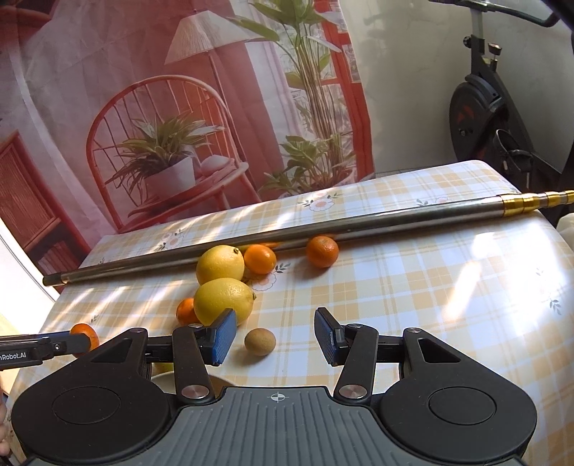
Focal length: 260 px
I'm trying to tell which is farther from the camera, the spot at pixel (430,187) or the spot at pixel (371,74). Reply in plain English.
The spot at pixel (371,74), by depth.
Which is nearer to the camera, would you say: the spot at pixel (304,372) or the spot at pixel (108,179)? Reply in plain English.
It looks like the spot at pixel (304,372) is nearer.
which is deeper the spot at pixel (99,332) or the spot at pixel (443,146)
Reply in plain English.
Looks like the spot at pixel (443,146).
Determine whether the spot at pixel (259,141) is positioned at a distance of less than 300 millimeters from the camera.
No
